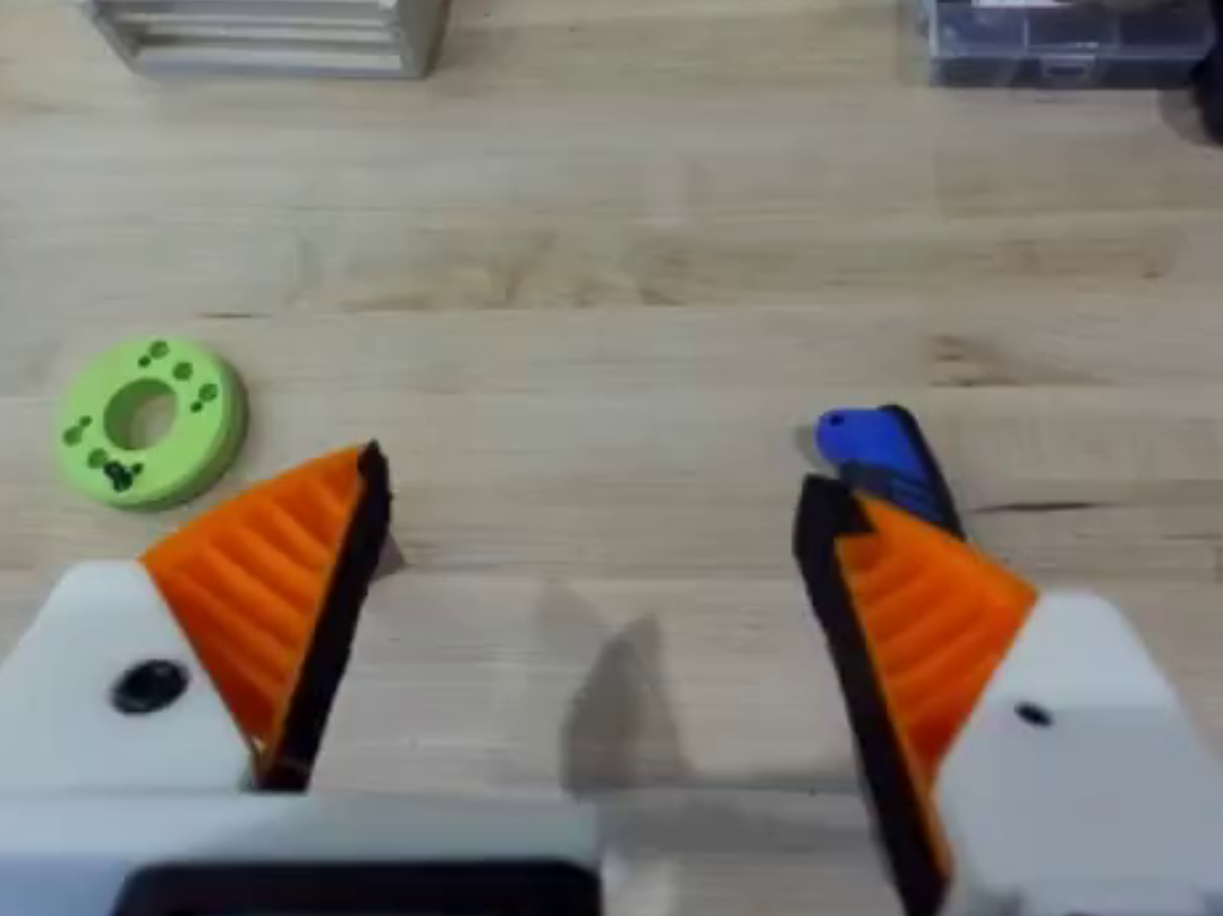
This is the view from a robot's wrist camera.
Input: Quick one: is the green round disc at [141, 472] under 4 centimeters wide? (Y/N)
Output: N
Input: Please report the distance between the lens and the green round disc at [141, 472]. In cm, please. A rough figure will do.
Output: 46 centimeters
